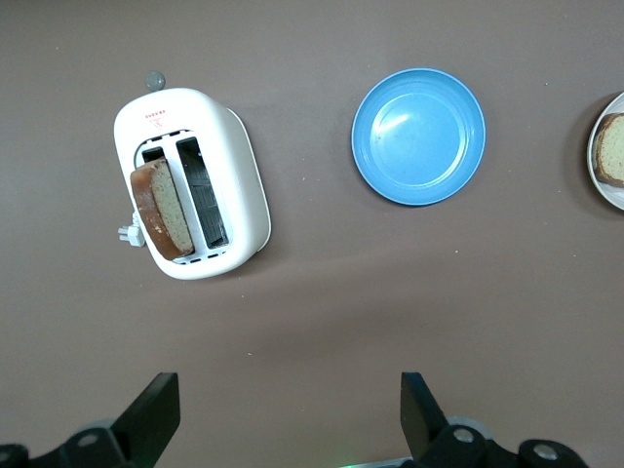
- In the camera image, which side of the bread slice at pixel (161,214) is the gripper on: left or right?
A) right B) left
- A) right
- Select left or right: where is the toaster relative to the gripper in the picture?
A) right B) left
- B) left
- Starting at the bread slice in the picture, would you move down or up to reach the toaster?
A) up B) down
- A) up
